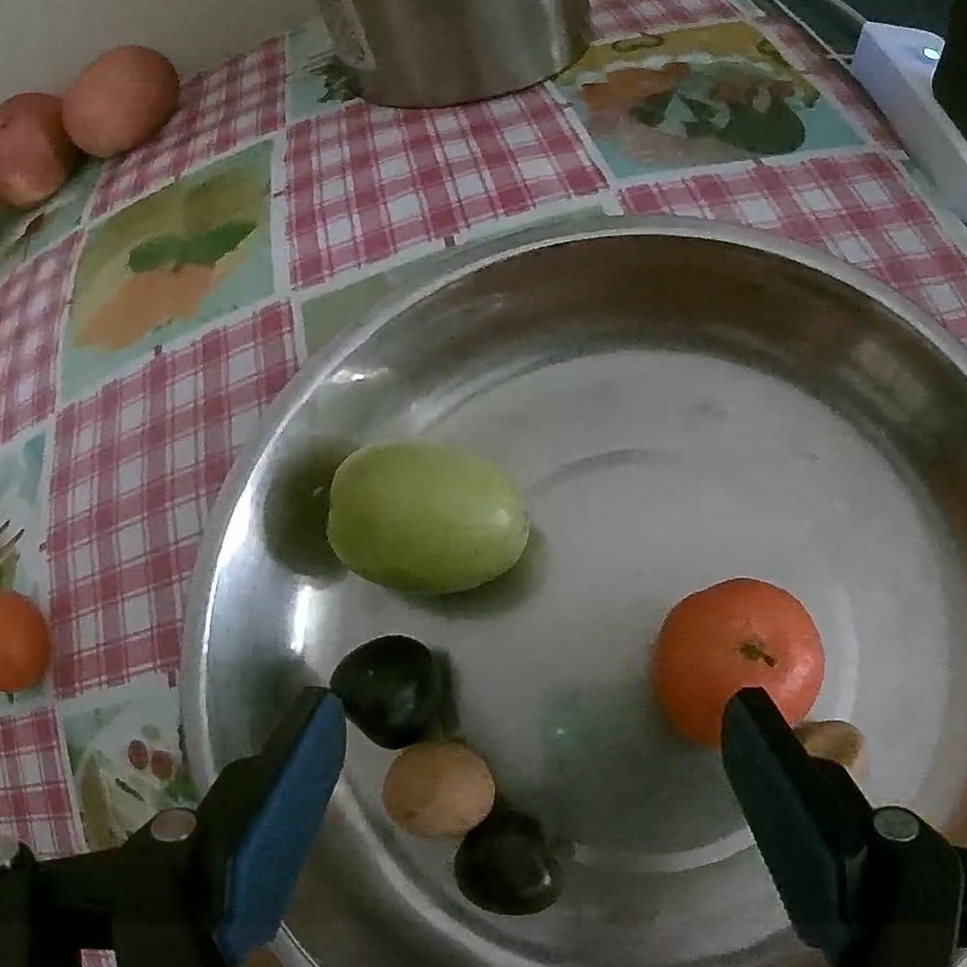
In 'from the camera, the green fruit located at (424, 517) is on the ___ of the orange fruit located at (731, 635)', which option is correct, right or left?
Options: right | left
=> left
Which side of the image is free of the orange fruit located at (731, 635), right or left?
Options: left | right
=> left
